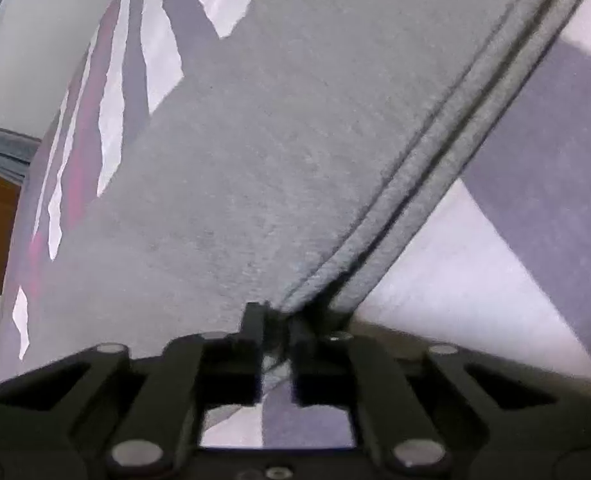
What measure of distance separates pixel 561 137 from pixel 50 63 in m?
2.181

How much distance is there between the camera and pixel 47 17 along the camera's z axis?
5.492 ft

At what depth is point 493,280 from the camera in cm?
11.2

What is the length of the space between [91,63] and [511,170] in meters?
1.017

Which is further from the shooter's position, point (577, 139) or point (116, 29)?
point (116, 29)

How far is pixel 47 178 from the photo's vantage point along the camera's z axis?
0.947m

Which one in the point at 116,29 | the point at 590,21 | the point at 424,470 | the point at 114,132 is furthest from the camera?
the point at 116,29

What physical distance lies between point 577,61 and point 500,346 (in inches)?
2.98

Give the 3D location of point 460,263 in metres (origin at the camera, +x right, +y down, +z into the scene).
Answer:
(0.044, 0.007, 0.121)

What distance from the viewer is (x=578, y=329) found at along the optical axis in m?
0.091

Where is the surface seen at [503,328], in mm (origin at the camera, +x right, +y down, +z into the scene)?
(51, 22, 107)

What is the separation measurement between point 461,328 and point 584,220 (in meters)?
0.041

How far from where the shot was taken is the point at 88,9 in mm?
1708

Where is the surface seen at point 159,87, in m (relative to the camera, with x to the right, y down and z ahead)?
(-0.119, -0.133, 0.391)

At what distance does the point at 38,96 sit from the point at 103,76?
4.887 ft

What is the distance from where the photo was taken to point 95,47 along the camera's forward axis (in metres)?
0.991

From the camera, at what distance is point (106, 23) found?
96.3 centimetres

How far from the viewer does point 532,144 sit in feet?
0.363

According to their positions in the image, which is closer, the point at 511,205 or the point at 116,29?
the point at 511,205

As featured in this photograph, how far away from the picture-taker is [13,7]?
159.8 cm

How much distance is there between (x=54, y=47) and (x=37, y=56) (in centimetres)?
9.4

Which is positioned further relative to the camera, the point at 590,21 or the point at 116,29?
the point at 116,29

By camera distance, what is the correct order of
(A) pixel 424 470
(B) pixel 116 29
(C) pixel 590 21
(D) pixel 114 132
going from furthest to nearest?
(B) pixel 116 29 → (D) pixel 114 132 → (C) pixel 590 21 → (A) pixel 424 470
